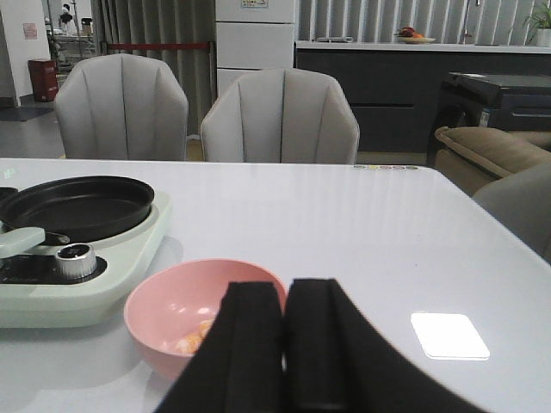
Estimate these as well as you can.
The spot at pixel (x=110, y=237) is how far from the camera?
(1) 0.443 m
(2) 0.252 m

1

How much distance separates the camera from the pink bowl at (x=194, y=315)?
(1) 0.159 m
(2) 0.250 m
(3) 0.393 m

3

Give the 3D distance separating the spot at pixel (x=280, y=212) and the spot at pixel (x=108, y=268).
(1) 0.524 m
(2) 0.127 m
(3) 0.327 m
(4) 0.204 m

3

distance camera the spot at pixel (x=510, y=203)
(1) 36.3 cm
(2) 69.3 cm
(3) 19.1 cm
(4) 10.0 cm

2

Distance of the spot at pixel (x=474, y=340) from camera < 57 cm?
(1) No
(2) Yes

2

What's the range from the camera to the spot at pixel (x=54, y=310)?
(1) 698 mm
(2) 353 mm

2

